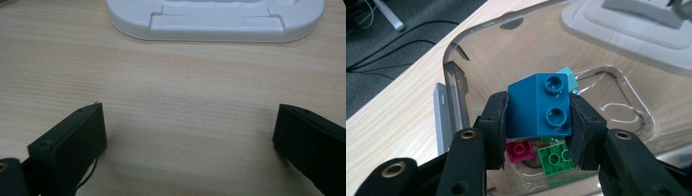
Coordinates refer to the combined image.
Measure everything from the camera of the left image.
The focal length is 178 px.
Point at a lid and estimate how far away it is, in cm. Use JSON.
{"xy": [216, 20], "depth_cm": 12.8}
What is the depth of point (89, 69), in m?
0.120
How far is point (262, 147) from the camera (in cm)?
9.6
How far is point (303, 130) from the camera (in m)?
0.068
